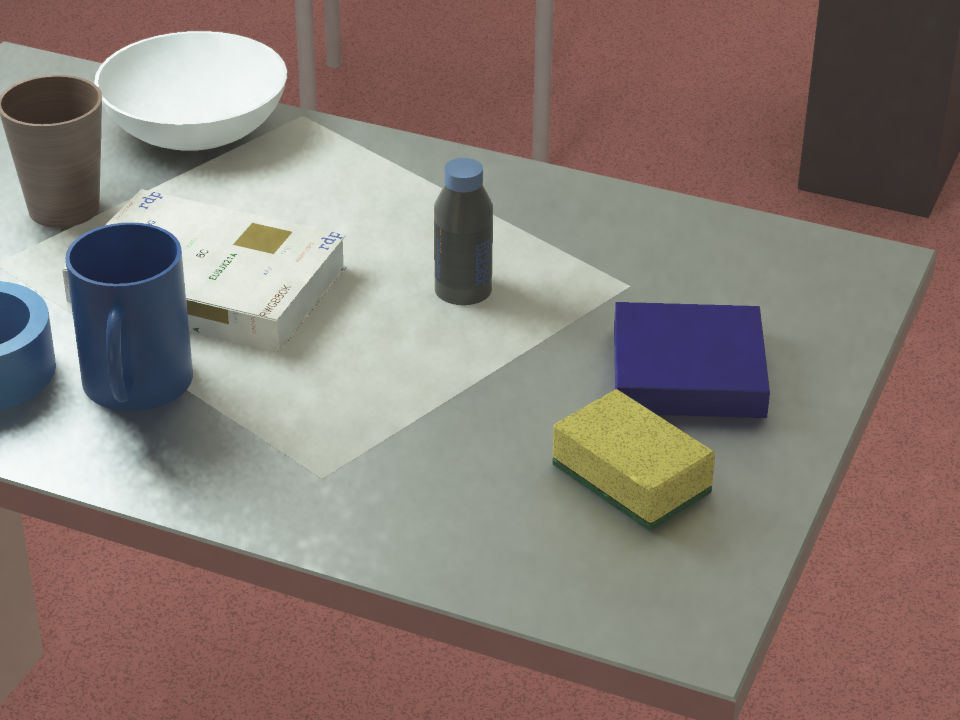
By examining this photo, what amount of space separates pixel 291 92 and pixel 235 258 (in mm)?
2077

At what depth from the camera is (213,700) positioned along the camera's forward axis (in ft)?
8.210

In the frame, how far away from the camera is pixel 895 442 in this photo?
2910 millimetres

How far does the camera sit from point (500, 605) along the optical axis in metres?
1.385

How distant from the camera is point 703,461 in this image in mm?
1451

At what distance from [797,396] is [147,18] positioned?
101.80 inches

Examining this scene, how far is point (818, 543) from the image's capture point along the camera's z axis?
273.8 centimetres

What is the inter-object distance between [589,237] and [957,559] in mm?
1165

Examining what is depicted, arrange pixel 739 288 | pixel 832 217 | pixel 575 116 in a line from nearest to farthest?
pixel 739 288, pixel 832 217, pixel 575 116

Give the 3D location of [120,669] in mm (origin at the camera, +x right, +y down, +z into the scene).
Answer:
(-439, 378, 2543)

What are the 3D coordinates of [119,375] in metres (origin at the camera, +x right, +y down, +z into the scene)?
(-0.257, 0.011, 1.485)

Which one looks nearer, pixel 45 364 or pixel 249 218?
pixel 45 364

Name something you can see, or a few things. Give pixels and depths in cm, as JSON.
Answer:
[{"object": "book", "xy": [242, 268], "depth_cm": 164.6}, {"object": "sponge", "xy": [633, 459], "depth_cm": 145.0}]

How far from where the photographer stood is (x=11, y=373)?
5.042 feet

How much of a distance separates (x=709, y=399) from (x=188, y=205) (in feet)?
1.557

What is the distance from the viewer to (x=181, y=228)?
1692 millimetres

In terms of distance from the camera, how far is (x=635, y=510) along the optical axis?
1.447 meters

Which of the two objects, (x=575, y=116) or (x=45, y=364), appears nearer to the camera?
(x=45, y=364)
